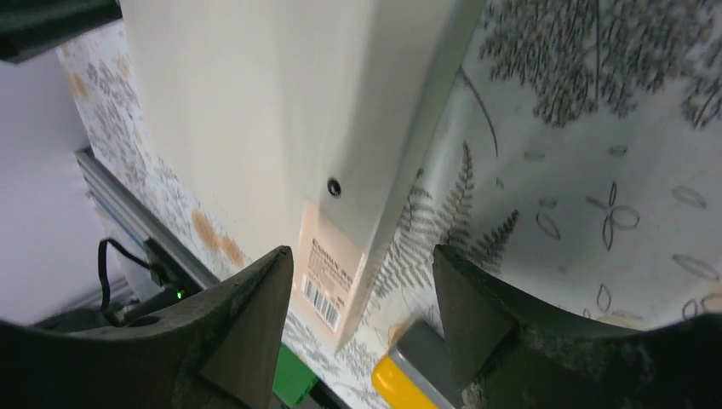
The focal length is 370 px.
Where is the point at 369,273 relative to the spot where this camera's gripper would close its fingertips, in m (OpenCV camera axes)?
(0.003, 0.013, 0.026)

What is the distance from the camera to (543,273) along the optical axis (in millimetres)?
125

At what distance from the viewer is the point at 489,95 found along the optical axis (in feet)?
0.37

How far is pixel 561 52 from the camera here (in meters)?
0.10

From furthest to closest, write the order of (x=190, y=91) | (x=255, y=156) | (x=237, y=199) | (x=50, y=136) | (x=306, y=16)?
(x=50, y=136) → (x=237, y=199) → (x=190, y=91) → (x=255, y=156) → (x=306, y=16)

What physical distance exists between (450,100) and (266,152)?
4.23 inches

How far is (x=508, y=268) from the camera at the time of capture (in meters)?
0.13

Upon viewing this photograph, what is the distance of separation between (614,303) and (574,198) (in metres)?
0.04

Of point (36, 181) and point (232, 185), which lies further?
point (36, 181)

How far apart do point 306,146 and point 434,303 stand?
91 mm

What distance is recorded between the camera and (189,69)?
0.21 meters

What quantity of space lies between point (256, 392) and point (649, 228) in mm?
116

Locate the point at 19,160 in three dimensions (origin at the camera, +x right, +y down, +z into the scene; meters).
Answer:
(-0.459, -0.064, 0.484)

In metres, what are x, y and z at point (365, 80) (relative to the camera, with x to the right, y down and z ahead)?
(0.000, -0.045, 0.128)

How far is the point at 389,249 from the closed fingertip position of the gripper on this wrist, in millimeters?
25

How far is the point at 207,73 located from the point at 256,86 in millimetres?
46

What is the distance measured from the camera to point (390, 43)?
0.379 feet

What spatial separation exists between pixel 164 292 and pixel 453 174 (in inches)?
15.14

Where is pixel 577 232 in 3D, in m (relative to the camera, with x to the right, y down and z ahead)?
(0.065, 0.007, 0.112)

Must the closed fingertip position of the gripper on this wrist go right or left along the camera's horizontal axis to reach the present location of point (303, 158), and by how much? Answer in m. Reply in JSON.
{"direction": "left", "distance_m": 0.027}

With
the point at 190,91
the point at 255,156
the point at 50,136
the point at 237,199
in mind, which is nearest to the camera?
the point at 255,156

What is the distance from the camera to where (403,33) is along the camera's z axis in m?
0.11

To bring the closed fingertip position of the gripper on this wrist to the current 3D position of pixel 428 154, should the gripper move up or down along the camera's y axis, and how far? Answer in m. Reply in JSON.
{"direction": "up", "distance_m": 0.038}

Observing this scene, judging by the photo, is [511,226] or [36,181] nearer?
[511,226]

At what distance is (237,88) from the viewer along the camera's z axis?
186 mm

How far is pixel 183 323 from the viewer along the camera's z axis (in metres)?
0.07

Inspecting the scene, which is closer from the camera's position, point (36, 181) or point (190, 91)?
point (190, 91)
